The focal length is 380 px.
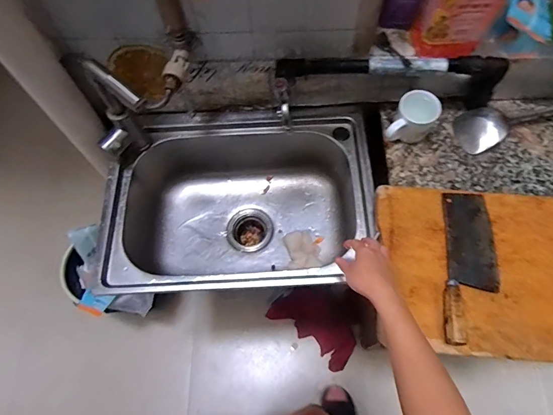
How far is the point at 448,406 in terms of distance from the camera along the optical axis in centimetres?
36.4

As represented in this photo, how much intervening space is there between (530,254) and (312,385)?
87.2cm

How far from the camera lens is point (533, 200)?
687 mm

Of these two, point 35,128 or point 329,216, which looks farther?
point 35,128

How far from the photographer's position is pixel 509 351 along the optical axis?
58.5 cm

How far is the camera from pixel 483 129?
757 millimetres

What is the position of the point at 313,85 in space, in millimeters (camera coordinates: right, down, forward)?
(76, -248, 771)

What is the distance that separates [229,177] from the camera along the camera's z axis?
95.3cm

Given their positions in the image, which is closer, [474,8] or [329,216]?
[474,8]

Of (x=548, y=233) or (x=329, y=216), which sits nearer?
(x=548, y=233)

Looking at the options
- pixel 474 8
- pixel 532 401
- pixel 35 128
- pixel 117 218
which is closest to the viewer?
pixel 474 8

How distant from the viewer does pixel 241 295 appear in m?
1.34

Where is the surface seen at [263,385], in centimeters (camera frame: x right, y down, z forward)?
(-4.0, 59.2, 127.1)

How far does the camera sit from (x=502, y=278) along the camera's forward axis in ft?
2.08

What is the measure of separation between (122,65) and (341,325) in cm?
103.3

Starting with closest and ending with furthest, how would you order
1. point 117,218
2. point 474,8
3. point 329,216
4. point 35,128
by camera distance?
point 474,8, point 117,218, point 329,216, point 35,128

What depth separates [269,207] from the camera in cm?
94.2

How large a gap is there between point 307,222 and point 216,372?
703 mm

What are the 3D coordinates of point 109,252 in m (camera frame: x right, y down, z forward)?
(-0.311, 0.083, 0.727)

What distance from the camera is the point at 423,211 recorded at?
689 mm

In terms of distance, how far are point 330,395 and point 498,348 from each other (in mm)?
785

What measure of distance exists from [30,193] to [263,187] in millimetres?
1246

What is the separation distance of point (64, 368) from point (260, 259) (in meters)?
0.99
